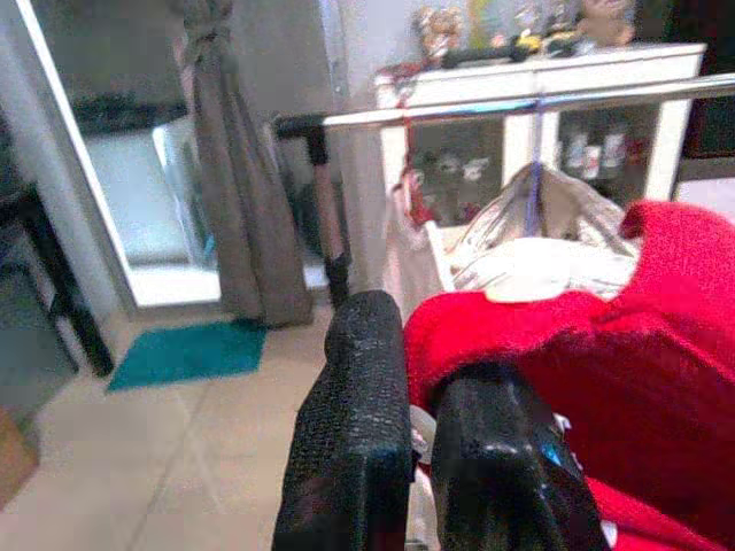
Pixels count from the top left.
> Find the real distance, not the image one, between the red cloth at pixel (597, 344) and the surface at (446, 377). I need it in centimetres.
Best guess: 2.4cm.
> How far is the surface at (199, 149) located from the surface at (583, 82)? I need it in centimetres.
Best guess: 96.6cm.
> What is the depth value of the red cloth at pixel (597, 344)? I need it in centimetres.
Estimated at 7.1cm.
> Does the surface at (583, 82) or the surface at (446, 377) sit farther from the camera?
The farther one is the surface at (583, 82).
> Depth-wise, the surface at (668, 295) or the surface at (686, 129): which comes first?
the surface at (668, 295)
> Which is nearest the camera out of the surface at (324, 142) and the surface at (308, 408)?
Closer: the surface at (308, 408)
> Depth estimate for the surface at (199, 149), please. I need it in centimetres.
Approximately 127.6cm.
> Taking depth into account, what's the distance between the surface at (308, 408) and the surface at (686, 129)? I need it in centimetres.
I get 124.2cm.
